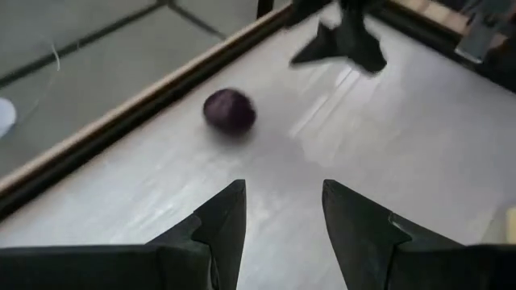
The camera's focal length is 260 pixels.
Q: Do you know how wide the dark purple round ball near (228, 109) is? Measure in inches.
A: 2.5
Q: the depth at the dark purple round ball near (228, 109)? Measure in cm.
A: 31.7
